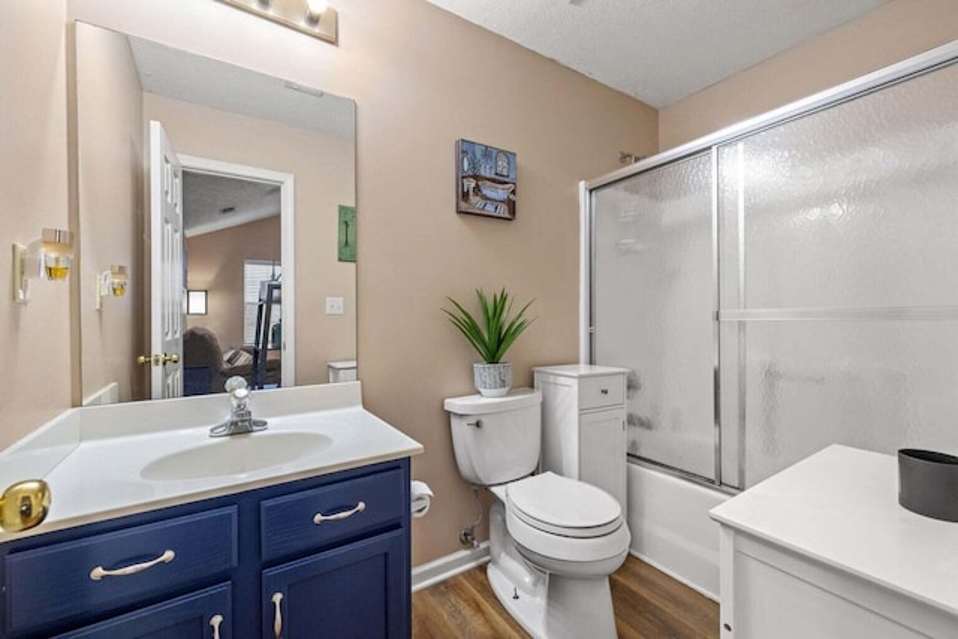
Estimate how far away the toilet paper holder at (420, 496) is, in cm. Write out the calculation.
Endpoints: (419, 480), (419, 517)
Physical span ≈ 11.8 cm
Apparent span = 517 - 480 = 37 px
Focal length ≈ 430 px
Depth = focal length · physical span / apparent span = 430 · 11.8 / 37 = 137.1 cm
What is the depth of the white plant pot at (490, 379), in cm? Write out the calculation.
Endpoints: (473, 379), (511, 379)
Physical span ≈ 15.9 cm
Apparent span = 511 - 473 = 38 px
Depth = focal length · physical span / apparent span = 430 · 15.9 / 38 = 179.9 cm
